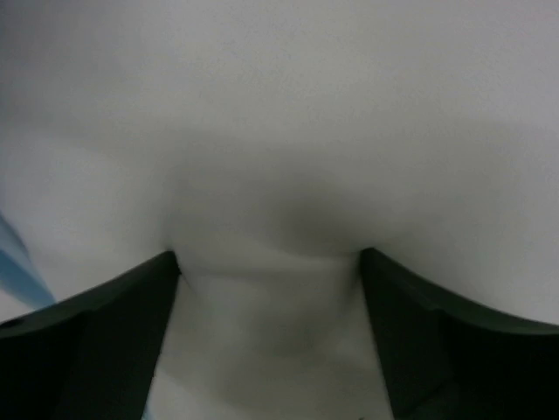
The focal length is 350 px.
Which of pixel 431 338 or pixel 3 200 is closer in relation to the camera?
pixel 431 338

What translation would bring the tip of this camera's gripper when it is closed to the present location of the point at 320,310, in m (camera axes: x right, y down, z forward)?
(0.022, 0.024, 0.002)

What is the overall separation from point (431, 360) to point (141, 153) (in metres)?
0.118

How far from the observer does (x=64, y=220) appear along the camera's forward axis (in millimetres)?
149

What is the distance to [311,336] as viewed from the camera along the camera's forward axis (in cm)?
15.7

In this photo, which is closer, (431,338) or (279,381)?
(431,338)

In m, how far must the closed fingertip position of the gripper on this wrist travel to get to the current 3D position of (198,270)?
0.031

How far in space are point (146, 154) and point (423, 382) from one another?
11.8 centimetres

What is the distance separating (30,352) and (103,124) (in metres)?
0.089

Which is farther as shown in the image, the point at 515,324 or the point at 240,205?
the point at 240,205

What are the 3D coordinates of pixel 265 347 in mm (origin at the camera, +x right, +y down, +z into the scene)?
(-7, 62, 159)

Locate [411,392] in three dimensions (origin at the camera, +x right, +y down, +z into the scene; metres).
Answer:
(0.037, 0.051, 0.098)

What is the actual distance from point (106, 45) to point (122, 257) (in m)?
0.087

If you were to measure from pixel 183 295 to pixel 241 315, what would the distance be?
28 millimetres

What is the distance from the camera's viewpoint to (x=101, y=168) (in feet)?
0.450

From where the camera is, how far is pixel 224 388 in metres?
0.169

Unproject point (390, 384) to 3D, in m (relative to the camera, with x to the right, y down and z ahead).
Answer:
(0.037, 0.058, 0.116)

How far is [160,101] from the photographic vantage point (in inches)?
4.84

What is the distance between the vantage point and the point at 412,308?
0.310ft

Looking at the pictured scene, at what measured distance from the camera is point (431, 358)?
0.084 m

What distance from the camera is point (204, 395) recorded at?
0.172m

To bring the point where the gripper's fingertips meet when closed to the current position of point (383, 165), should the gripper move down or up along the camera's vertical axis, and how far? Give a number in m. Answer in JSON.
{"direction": "up", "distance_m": 0.036}

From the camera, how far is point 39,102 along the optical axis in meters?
0.127

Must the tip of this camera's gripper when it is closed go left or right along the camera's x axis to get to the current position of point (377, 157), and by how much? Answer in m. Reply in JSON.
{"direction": "right", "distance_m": 0.040}

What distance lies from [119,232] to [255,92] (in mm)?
84
